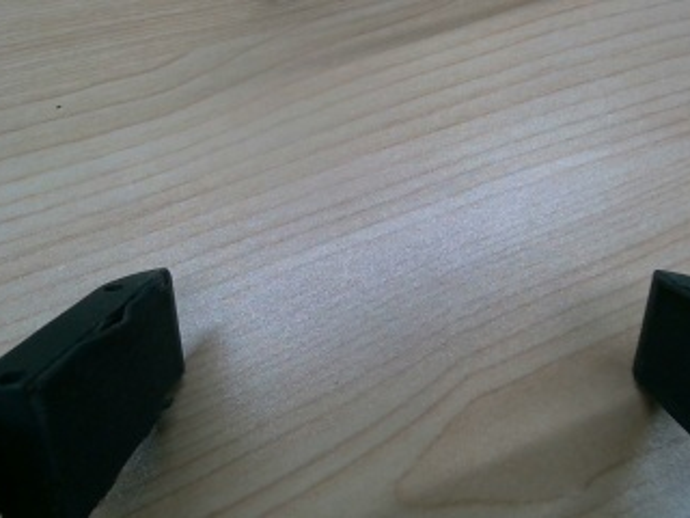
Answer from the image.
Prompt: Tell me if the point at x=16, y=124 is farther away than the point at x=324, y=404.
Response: yes

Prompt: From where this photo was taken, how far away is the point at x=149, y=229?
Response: 114 mm

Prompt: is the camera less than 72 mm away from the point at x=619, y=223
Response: no

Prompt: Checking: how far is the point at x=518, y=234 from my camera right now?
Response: 112 mm

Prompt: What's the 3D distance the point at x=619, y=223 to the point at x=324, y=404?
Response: 83 mm

